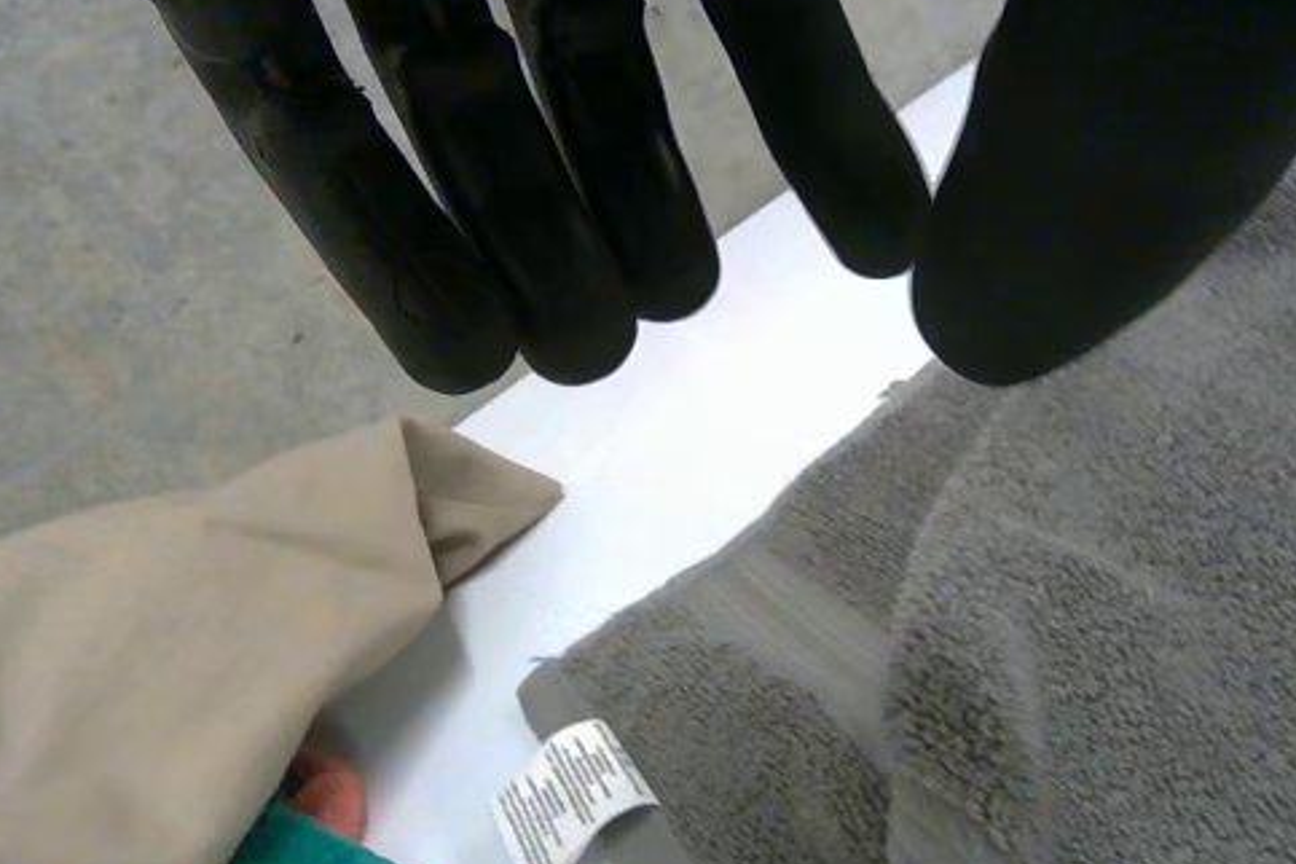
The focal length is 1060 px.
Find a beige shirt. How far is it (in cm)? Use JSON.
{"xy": [92, 709], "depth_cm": 28.4}
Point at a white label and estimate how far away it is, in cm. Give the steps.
Position in the image: (567, 803)
Edge pixels: (510, 857), (625, 752)
Size in the image = sqrt((625 - 510)^2 + (857 - 752)^2) = 156 px
Physical size: about 4.4 cm
Distance from the camera = focal length * physical size / size in the image = 1060 * 4.4 / 156 = 29.9 cm
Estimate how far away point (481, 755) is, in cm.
34.7
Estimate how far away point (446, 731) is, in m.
0.366
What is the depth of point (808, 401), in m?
0.456
